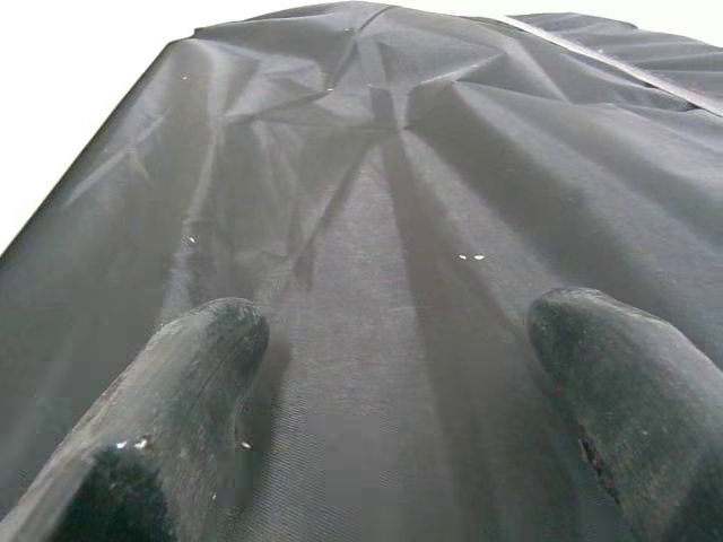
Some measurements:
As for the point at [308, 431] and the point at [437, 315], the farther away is the point at [437, 315].
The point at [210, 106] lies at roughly 0.24m from the camera.
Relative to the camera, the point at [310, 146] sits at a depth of 0.21m.
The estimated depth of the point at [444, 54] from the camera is 0.27m.
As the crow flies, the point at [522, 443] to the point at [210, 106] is 0.22m.
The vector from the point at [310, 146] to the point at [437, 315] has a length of 0.12m.
